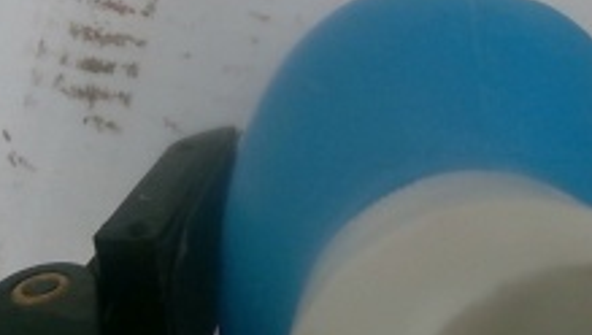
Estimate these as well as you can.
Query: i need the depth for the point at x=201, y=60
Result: 22.5 centimetres
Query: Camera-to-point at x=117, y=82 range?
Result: 22.9 centimetres
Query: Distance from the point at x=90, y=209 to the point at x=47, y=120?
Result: 3.8 centimetres
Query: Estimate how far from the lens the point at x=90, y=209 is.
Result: 23.9 centimetres
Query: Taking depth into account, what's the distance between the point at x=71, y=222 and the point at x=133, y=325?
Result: 17.7 centimetres
